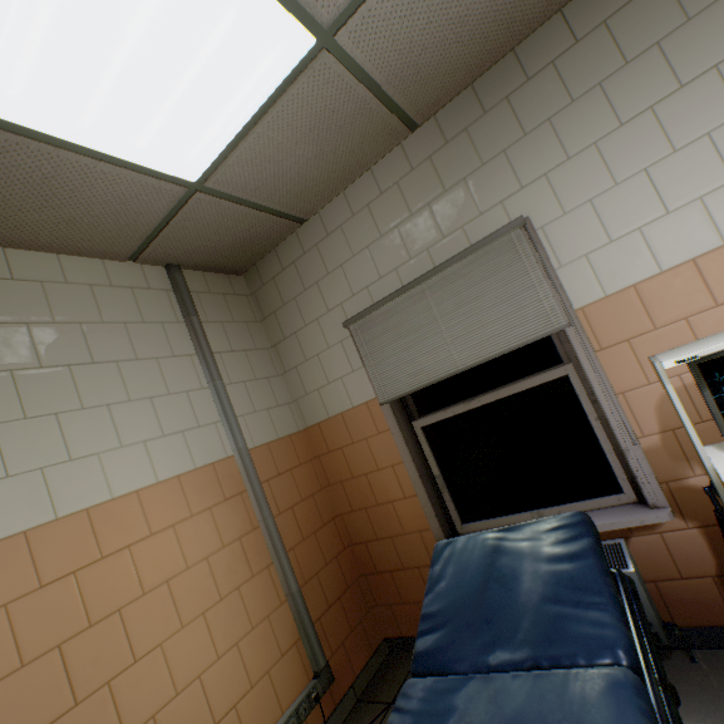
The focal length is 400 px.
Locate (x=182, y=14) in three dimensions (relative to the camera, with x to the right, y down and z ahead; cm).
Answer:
(-64, -122, 144)

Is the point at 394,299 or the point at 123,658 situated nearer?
the point at 123,658

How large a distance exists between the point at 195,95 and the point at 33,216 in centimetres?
104

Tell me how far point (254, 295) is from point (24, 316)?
1.69 m

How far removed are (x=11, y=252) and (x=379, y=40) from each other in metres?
2.14

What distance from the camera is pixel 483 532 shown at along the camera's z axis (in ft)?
6.39

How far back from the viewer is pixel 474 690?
123 cm

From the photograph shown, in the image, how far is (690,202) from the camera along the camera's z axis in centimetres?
199

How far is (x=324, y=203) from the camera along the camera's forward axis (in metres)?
2.96

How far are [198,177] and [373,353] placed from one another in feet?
4.89

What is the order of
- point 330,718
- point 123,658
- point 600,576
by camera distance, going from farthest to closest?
point 330,718
point 123,658
point 600,576

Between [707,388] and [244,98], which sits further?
[244,98]

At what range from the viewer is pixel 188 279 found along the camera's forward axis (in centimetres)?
301

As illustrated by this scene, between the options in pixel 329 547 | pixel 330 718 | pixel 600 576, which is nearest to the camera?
pixel 600 576

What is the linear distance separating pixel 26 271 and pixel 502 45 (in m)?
2.82

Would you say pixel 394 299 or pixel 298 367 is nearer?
pixel 394 299

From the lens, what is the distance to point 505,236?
2.34 metres

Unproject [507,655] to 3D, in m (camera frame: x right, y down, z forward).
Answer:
(0.48, 0.99, 1.32)

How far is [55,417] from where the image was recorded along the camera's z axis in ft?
6.38

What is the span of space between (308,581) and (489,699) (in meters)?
1.81

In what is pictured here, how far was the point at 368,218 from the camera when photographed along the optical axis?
112 inches

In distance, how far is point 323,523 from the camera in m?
3.07

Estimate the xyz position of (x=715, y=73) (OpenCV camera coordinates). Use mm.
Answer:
(1580, -1289, 1912)
